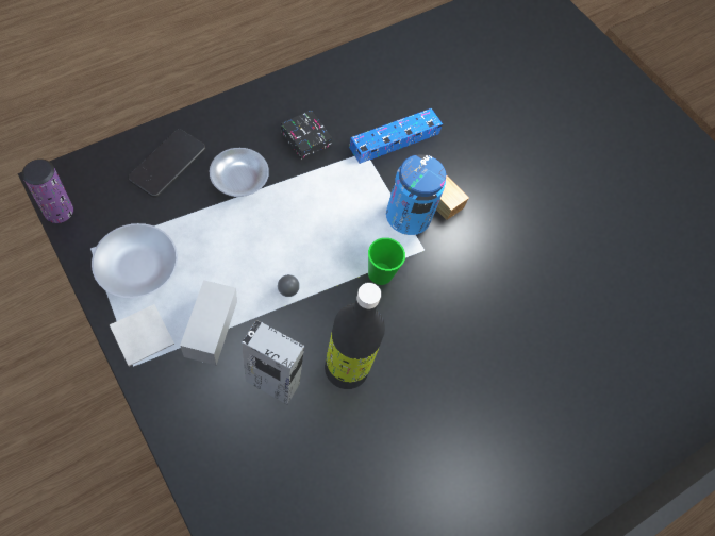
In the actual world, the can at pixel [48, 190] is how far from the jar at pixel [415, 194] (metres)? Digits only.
0.63
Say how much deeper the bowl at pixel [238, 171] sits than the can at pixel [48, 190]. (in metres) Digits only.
0.18
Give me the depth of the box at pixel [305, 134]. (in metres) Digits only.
1.35
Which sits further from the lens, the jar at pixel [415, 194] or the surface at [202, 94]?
surface at [202, 94]
